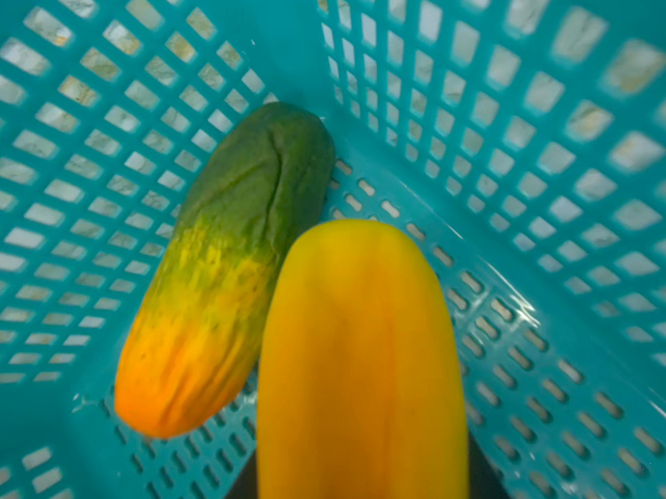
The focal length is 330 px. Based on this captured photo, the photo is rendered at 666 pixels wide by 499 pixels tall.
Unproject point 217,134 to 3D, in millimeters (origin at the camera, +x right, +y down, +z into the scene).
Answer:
(-48, -46, 139)

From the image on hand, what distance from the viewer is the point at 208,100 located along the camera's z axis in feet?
0.422

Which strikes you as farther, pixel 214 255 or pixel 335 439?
pixel 214 255

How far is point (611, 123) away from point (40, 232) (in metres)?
0.172

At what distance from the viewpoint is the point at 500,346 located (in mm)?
125

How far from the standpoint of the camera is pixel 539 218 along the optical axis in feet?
0.324

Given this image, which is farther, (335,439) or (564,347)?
(564,347)

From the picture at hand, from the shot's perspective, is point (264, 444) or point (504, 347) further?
point (504, 347)

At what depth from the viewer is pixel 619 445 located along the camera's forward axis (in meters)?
0.110

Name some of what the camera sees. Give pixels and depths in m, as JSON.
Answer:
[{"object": "orange-green fruit", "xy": [221, 271], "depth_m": 0.109}]

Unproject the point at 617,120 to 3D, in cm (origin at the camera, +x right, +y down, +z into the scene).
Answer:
(5.5, -2.4, 5.7)

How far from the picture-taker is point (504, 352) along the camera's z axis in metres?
0.124

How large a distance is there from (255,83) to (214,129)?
2.5 centimetres

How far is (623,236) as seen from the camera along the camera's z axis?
7.5cm

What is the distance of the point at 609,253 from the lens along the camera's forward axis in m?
0.083

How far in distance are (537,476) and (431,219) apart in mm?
97

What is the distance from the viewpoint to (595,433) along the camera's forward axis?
0.113m

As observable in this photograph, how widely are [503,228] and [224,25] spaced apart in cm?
12.1
